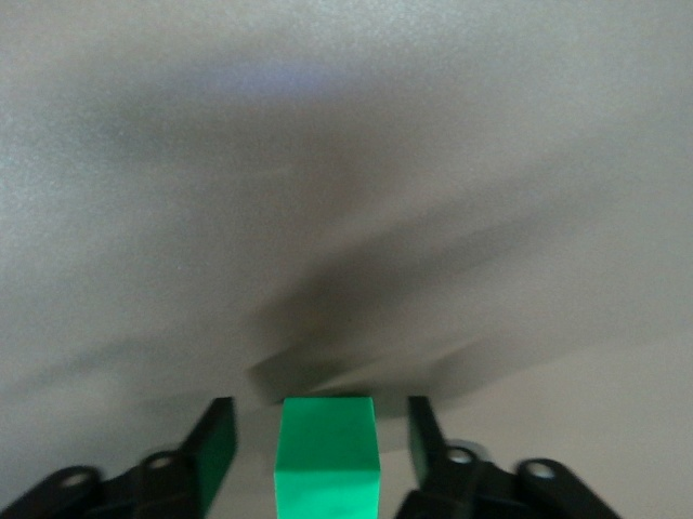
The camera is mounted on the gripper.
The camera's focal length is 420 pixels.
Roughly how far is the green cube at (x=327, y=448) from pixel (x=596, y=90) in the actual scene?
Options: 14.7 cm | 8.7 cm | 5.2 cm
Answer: 14.7 cm
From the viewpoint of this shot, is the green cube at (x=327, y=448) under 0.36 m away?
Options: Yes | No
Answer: Yes
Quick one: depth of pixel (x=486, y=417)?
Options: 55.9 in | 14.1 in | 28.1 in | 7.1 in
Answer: 7.1 in
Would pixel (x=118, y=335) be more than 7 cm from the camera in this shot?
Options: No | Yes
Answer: Yes
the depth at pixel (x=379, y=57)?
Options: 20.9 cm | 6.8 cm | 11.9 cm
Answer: 11.9 cm
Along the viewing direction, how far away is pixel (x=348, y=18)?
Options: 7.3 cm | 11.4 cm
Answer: 11.4 cm
